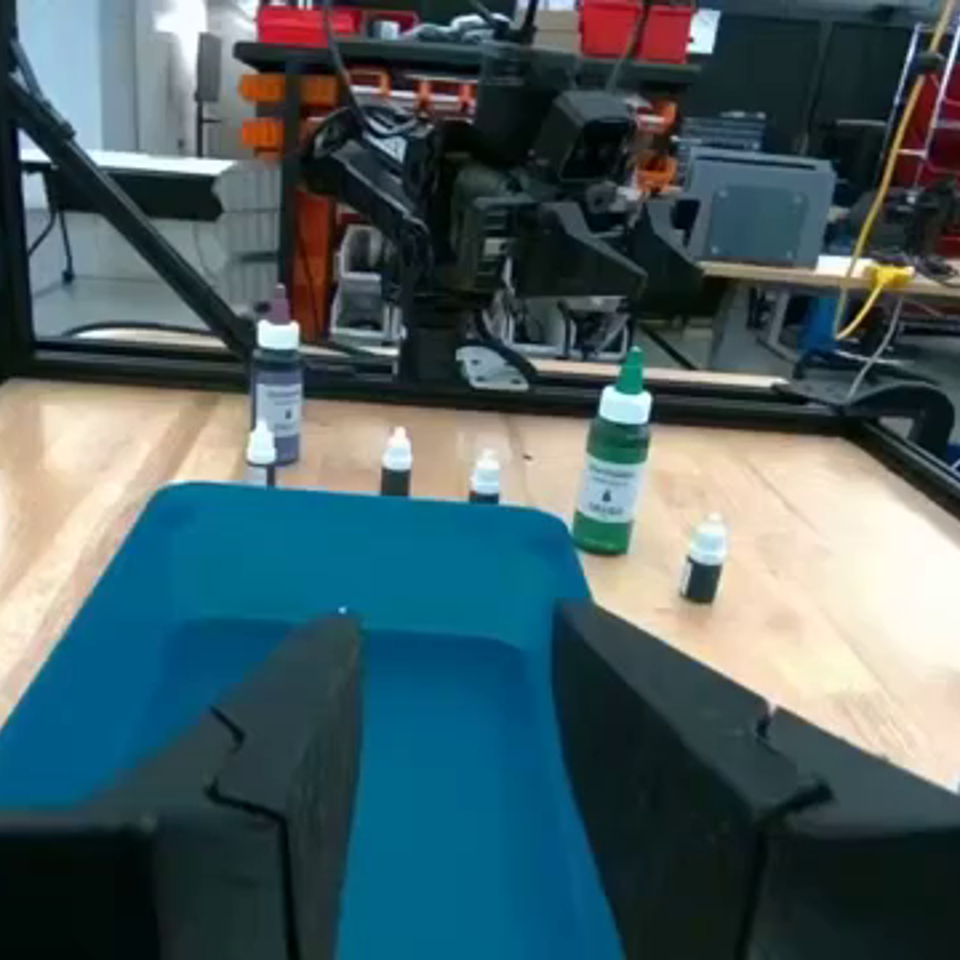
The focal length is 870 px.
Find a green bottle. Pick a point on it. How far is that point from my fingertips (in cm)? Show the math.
Where the fingertips would meet: at (457, 631), depth: about 10.9 cm
Green bottle: at (617, 454), depth: about 49.2 cm
Ahead = object depth - fingertip depth = 49.2 - 10.9 = 38.3 cm
Right of the fingertips: about 12.8 cm
Down from the fingertips: about -3.5 cm
Distance = sqrt(ahead^2 + right^2 + down^2) = sqrt(38.3^2 + 12.8^2 + (-3.5)^2) = 40.5 cm
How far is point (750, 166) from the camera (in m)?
2.041
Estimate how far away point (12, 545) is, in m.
0.475
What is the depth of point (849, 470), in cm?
67.7
